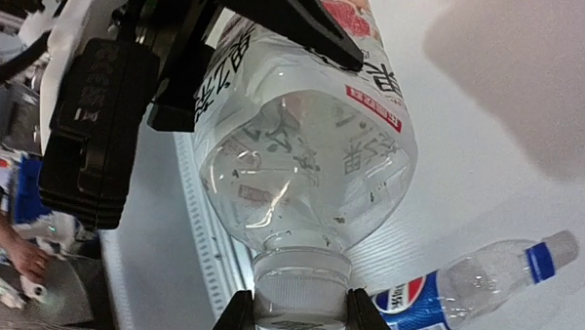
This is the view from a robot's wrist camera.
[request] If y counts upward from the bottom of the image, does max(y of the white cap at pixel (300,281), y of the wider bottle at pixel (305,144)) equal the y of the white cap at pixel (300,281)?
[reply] no
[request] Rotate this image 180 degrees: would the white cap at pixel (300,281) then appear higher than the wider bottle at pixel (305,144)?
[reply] yes
